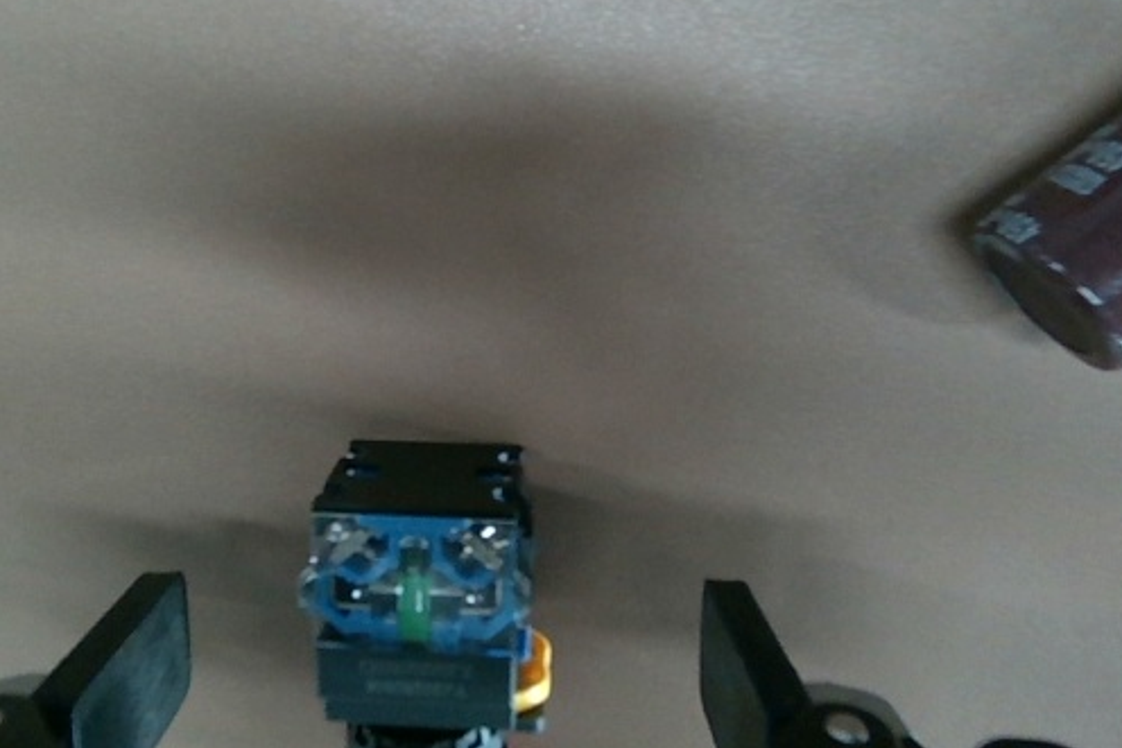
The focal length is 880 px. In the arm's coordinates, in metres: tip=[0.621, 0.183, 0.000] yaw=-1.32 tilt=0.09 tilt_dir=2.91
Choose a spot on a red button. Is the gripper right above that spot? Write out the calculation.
Red button: pixel (421, 629)
Spot straight below the gripper: (452, 599)
Gap right in the image: about -0.002 m
Gap up in the image: about 0.009 m, ignoring height (the point only appears below the landing spot because of the viewpoint)
Image right, in the arm's axes = (cos(yaw), sin(yaw)) = (cos(-1.32), sin(-1.32)) = (0.248, -0.969)
Image up, in the arm's axes = (-sin(yaw), cos(yaw)) = (0.969, 0.248)
Move = gap right * image right + gap up * image up = -0.002 * (0.248, -0.969) + 0.009 * (0.969, 0.248) = (0.008, 0.004) m
Target = tip + move = (0.621, 0.183) + (0.008, 0.004) = (0.629, 0.187) m
Distance to move = sqrt(0.008^2 + 0.004^2) = 0.009 m
Lined up (within 0.02 m)? 0.009 < 0.02, so yes
